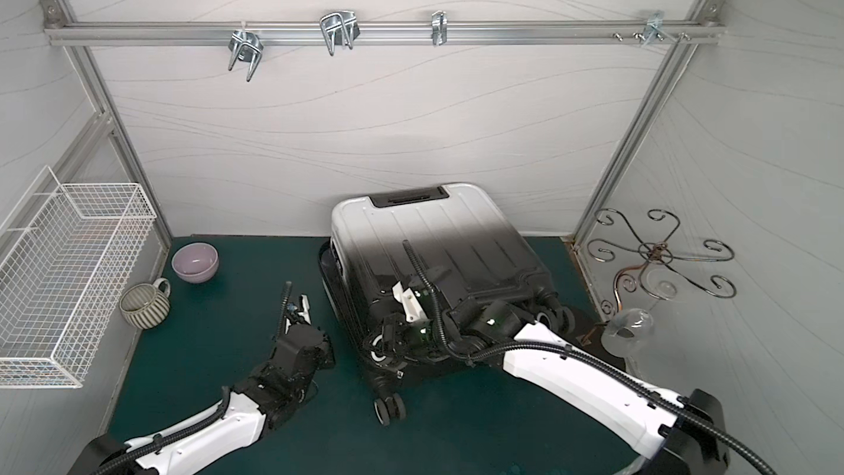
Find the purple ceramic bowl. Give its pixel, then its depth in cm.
(194, 262), 114.0 cm
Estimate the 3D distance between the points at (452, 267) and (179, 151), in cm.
70.3
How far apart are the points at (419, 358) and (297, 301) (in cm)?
22.7
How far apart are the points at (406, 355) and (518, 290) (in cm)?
29.1
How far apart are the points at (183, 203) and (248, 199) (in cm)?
17.6
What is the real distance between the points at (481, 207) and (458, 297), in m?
0.479
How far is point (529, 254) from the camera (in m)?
0.900
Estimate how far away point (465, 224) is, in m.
0.974
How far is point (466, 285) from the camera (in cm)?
84.3
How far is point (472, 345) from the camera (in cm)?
55.6
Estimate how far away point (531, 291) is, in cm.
83.2
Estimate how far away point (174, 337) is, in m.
1.066
